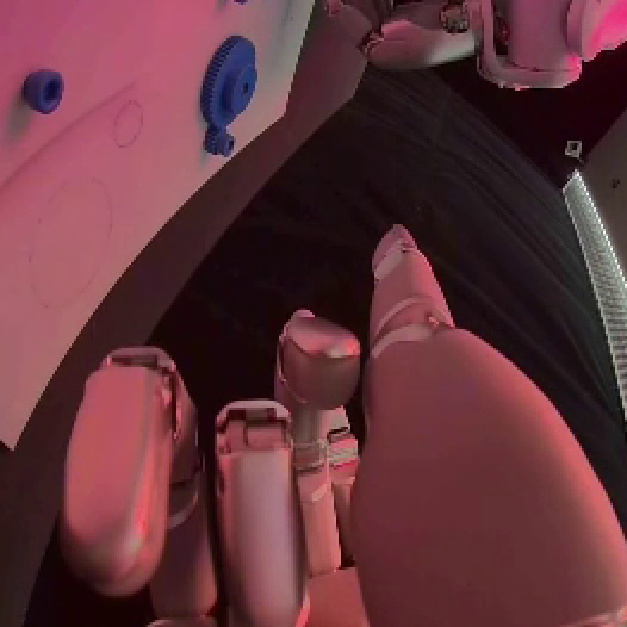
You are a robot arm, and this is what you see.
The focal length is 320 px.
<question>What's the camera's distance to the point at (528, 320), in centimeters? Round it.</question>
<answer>109 centimeters</answer>
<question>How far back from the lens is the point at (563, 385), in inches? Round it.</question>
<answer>39 inches</answer>
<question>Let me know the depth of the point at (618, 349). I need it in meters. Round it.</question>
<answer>1.18 meters</answer>
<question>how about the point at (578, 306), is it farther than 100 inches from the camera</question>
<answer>no</answer>
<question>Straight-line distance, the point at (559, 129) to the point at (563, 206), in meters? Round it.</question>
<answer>0.58 meters</answer>
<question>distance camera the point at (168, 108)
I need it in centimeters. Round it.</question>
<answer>20 centimeters</answer>
